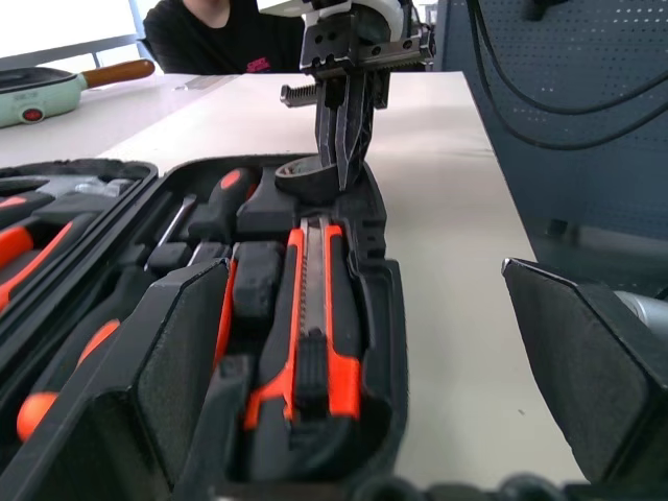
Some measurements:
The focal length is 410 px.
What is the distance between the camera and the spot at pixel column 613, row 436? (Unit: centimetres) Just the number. 6.5
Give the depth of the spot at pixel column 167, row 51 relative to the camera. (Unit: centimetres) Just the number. 103.7
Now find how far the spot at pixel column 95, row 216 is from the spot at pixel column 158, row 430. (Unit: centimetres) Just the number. 21.5
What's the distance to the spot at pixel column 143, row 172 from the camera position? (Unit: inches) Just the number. 11.8
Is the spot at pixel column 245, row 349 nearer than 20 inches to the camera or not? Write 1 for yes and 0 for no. 1
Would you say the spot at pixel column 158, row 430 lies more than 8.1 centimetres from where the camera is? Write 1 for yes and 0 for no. 0
